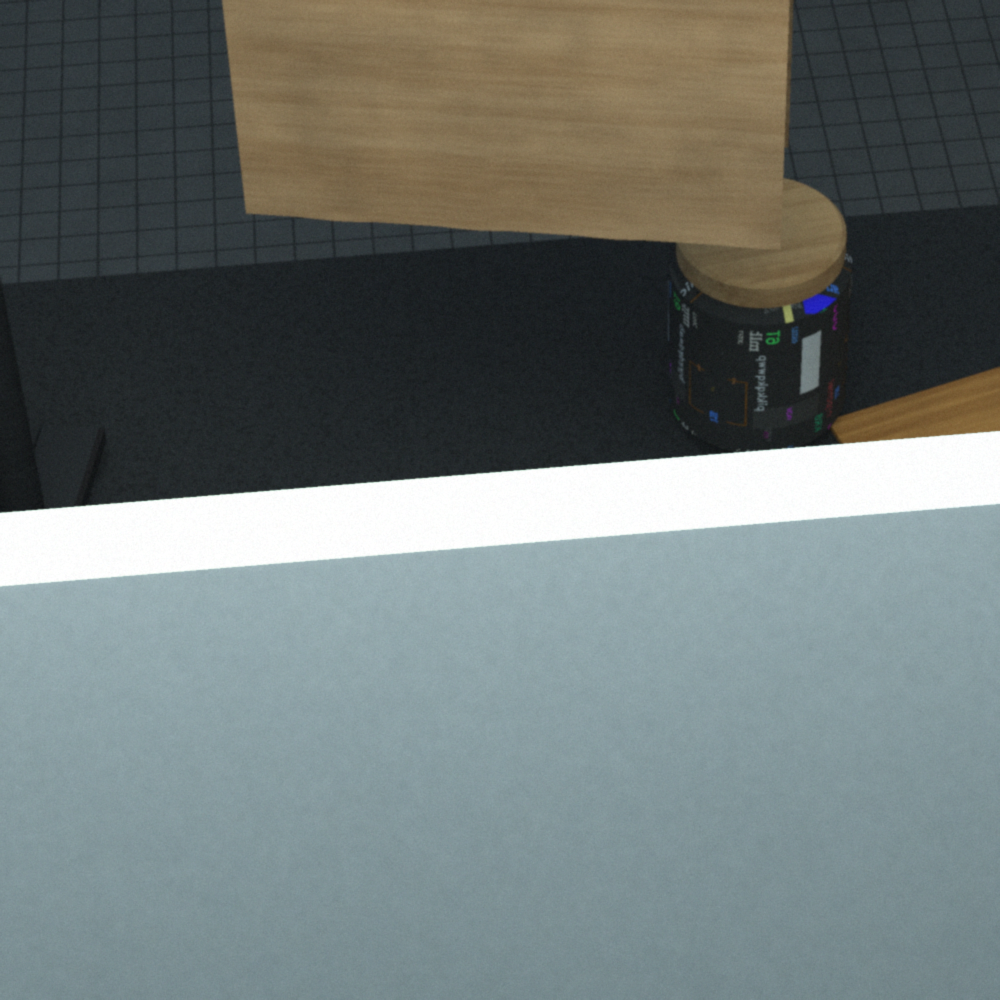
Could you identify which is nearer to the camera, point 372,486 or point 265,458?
point 372,486

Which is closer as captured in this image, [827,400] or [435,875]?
[435,875]

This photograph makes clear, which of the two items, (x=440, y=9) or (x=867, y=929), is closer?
(x=867, y=929)

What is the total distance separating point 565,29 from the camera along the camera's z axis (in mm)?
1203

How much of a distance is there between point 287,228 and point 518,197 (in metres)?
1.372

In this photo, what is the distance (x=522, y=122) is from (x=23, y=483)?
1.034ft

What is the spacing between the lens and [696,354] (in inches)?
58.10

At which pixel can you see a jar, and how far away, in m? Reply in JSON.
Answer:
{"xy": [763, 331], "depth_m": 1.449}

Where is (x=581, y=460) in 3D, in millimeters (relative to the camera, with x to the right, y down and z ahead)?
(37, -18, 1517)

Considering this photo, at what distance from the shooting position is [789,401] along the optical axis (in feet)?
4.863

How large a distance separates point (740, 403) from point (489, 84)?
300 millimetres

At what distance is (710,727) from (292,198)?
23.59 inches

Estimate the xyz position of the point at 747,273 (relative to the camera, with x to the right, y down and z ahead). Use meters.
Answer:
(0.107, -0.098, 1.440)

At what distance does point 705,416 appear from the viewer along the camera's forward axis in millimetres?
1498

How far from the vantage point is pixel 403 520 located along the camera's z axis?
2.215 ft

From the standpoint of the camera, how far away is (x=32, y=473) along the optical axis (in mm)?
1428

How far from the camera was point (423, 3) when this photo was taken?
1.204 meters

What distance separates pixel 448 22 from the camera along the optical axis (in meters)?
1.208
